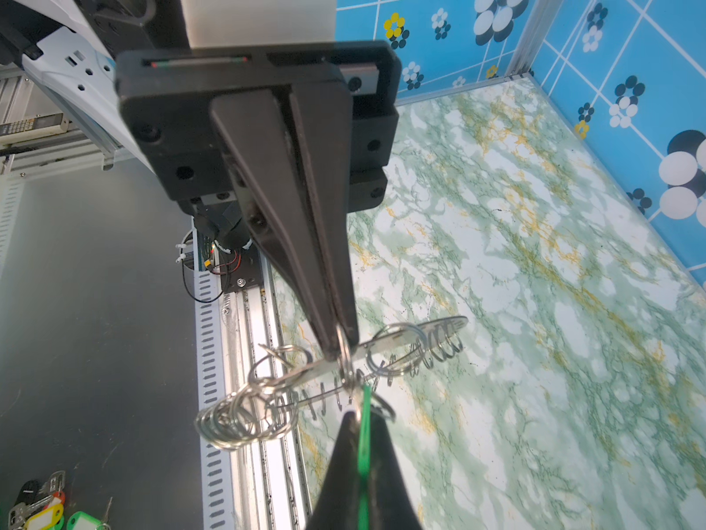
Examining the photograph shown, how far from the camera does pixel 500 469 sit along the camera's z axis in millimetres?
415

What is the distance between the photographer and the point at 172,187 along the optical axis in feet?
0.419

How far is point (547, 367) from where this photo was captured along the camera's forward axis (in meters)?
0.471

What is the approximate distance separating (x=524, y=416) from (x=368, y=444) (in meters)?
0.472

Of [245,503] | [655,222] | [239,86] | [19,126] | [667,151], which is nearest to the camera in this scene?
[239,86]

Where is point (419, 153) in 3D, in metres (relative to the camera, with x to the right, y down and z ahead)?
(0.147, -0.227, 0.646)

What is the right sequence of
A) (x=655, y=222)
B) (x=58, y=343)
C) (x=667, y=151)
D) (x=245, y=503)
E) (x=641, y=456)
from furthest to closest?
(x=655, y=222) > (x=667, y=151) > (x=58, y=343) > (x=641, y=456) > (x=245, y=503)

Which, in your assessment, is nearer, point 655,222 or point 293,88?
point 293,88

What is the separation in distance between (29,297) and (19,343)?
0.074 metres

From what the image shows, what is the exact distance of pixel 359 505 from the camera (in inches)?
2.50

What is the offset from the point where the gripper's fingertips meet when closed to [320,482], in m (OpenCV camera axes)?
(-0.044, 0.223, 0.306)

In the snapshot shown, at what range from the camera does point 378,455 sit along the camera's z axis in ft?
0.243

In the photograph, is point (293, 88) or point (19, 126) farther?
point (19, 126)

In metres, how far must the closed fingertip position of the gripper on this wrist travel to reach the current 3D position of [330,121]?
0.097

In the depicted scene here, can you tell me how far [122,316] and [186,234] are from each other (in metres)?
0.162

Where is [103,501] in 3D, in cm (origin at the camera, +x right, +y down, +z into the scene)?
(-32.9, 28.8, 39.1)

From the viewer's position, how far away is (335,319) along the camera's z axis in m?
0.096

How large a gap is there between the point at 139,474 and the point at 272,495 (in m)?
0.184

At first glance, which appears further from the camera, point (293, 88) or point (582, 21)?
point (582, 21)

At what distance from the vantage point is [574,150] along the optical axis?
65.8 cm

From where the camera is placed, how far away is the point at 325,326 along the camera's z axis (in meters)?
0.094

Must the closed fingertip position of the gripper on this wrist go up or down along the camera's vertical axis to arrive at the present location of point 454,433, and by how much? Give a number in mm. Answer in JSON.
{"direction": "down", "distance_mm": 176}

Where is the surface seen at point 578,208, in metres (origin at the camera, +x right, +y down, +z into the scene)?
(0.450, -0.106, 0.594)

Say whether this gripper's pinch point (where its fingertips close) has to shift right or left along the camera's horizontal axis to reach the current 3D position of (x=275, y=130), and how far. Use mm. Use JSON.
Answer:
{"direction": "left", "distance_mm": 26}

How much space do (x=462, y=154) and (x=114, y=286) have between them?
2.348 feet

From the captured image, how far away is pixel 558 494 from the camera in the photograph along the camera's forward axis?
15.96 inches

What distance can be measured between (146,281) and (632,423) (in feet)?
2.616
